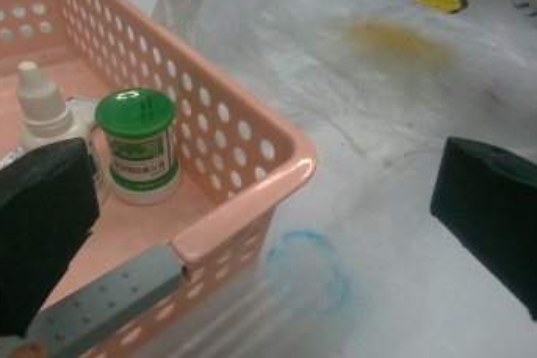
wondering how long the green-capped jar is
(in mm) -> around 64 millimetres
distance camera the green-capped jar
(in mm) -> Roughly 172 millimetres from the viewpoint.
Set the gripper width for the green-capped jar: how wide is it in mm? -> 32 millimetres
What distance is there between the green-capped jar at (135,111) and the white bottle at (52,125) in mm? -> approx 38 millimetres
